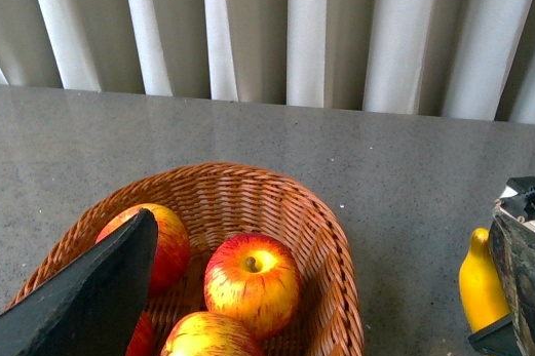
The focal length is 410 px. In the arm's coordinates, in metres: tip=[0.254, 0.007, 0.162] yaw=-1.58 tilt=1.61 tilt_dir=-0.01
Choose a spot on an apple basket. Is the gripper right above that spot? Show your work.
Apple basket: pixel (336, 297)
Spot straight below the gripper: below the image
Offset right in the image ≈ 0.035 m
Offset up in the image ≈ 0.120 m
Image right, in the arm's axes = (cos(yaw), sin(yaw)) = (cos(-1.58), sin(-1.58)) = (-0.009, -1.000)
Image up, in the arm's axes = (-sin(yaw), cos(yaw)) = (1.000, -0.009)
Move = offset right × image right + offset up × image up = 0.035 × (-0.009, -1.000) + 0.120 × (1.000, -0.009) = (0.120, -0.036) m
Goal = tip + move = (0.254, 0.007) + (0.120, -0.036) = (0.374, -0.029) m
Distance to move = √(0.120² + (-0.036)²) = 0.125 m
Lined up (within 0.02 m)? 0.125 ≥ 0.02, so no
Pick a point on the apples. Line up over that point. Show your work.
Apples: pixel (252, 281)
Spot straight below the gripper: below the image
Offset right in the image ≈ -0.024 m
Offset up in the image ≈ 0.121 m
Image right, in the arm's axes = (cos(yaw), sin(yaw)) = (cos(-1.58), sin(-1.58)) = (-0.009, -1.000)
Image up, in the arm's axes = (-sin(yaw), cos(yaw)) = (1.000, -0.009)
Move = offset right × image right + offset up × image up = -0.024 × (-0.009, -1.000) + 0.121 × (1.000, -0.009) = (0.121, 0.023) m
Goal = tip + move = (0.254, 0.007) + (0.121, 0.023) = (0.375, 0.030) m
Distance to move = √(0.121² + 0.023²) = 0.123 m
Already lined up (within 0.02 m)? 0.123 ≥ 0.02, so no
